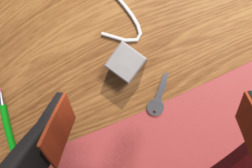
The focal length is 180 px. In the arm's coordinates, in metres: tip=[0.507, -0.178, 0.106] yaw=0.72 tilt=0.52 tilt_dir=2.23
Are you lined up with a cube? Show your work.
Cube: at (125, 62)
Going straight down, the gripper lands at: (151, 80)
Offset right in the image ~ -0.026 m
Offset up in the image ~ 0.023 m
Image right, in the arm's axes = (cos(yaw), sin(yaw)) = (cos(0.72), sin(0.72)) = (0.752, 0.659)
Image up, in the arm's axes = (-sin(yaw), cos(yaw)) = (-0.659, 0.752)
Move = offset right * image right + offset up * image up = -0.026 * (0.752, 0.659) + 0.023 * (-0.659, 0.752) = (-0.035, 0.000) m
Target = tip + move = (0.507, -0.178) + (-0.035, 0.000) = (0.472, -0.178) m
Distance to move = sqrt((-0.035)**2 + 0.000**2) = 0.035 m
Lined up (within 0.02 m)? 0.035 >= 0.02, so no
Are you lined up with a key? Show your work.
Key: at (157, 101)
Going straight down, the gripper lands at: (151, 80)
Offset right in the image ~ 0.007 m
Offset up in the image ~ -0.024 m
Image right, in the arm's axes = (cos(yaw), sin(yaw)) = (cos(0.72), sin(0.72)) = (0.752, 0.659)
Image up, in the arm's axes = (-sin(yaw), cos(yaw)) = (-0.659, 0.752)
Move = offset right * image right + offset up * image up = 0.007 * (0.752, 0.659) + (-0.024) * (-0.659, 0.752) = (0.021, -0.013) m
Target = tip + move = (0.507, -0.178) + (0.021, -0.013) = (0.528, -0.191) m
Distance to move = sqrt(0.021**2 + (-0.013)**2) = 0.025 m
Lined up (within 0.02 m)? 0.025 >= 0.02, so no
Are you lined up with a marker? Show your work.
Marker: at (6, 121)
Going straight down, the gripper lands at: (151, 80)
Offset right in the image ~ -0.215 m
Offset up in the image ~ -0.057 m
Image right, in the arm's axes = (cos(yaw), sin(yaw)) = (cos(0.72), sin(0.72)) = (0.752, 0.659)
Image up, in the arm's axes = (-sin(yaw), cos(yaw)) = (-0.659, 0.752)
Move = offset right * image right + offset up * image up = -0.215 * (0.752, 0.659) + (-0.057) * (-0.659, 0.752) = (-0.124, -0.185) m
Target = tip + move = (0.507, -0.178) + (-0.124, -0.185) = (0.383, -0.363) m
Distance to move = sqrt((-0.124)**2 + (-0.185)**2) = 0.223 m
Lined up (within 0.02 m)? 0.223 >= 0.02, so no
